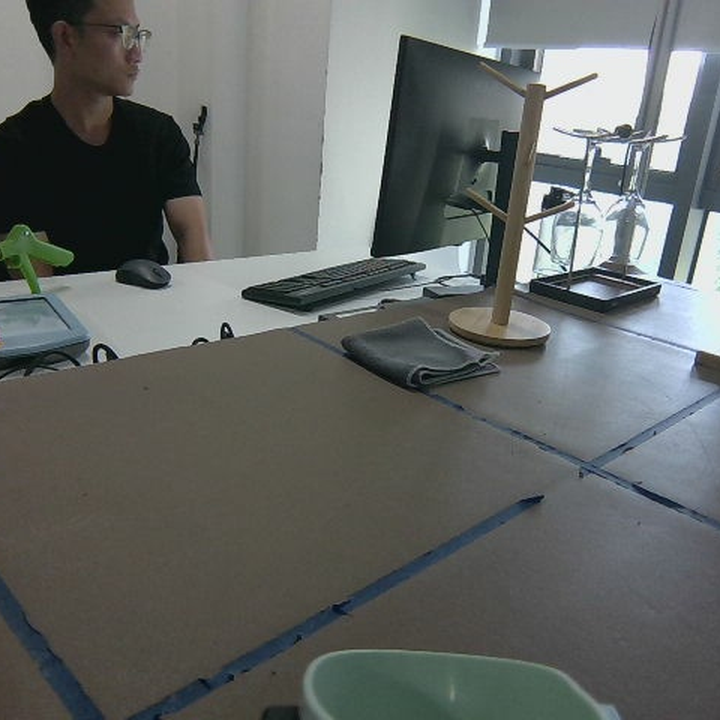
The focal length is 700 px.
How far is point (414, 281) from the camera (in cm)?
151.0
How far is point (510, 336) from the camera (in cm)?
82.5
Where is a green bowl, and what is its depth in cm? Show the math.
Position in the image: (348, 683)
Opposite edges: (303, 684), (576, 684)
Apparent span = 576 - 303 = 273 px
True span ≈ 7.5 cm
Depth = focal length × true span / apparent span = 700 × 7.5 / 273 = 19.2 cm
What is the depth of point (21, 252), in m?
1.085
